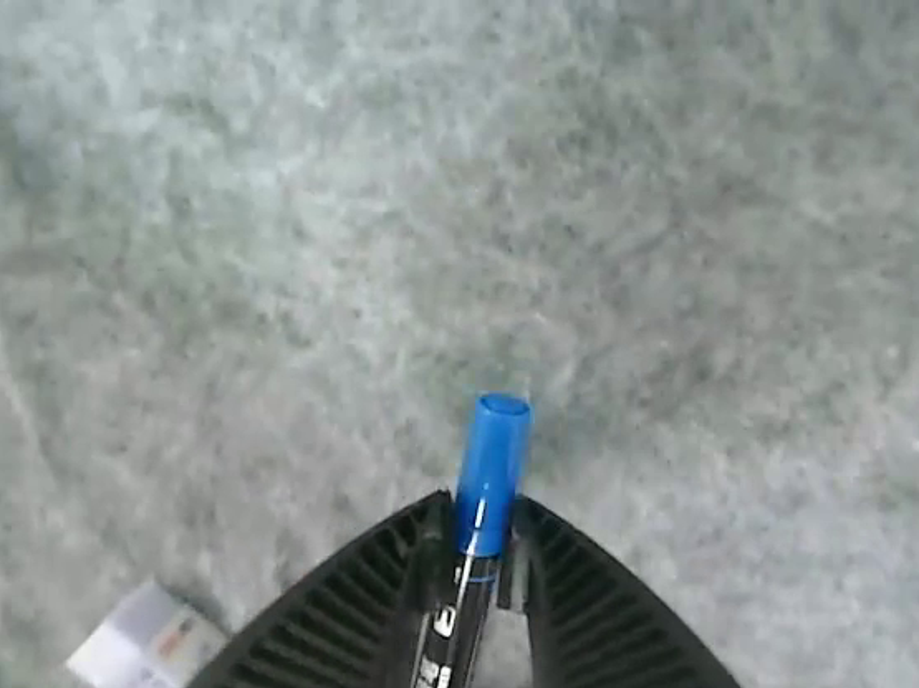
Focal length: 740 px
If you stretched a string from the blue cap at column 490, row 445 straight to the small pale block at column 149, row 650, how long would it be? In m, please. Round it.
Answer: 0.08 meters
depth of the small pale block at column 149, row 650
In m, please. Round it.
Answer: 0.14 meters
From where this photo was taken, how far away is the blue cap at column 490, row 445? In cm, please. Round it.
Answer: 12 centimeters
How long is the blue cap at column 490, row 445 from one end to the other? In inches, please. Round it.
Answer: 1 inch
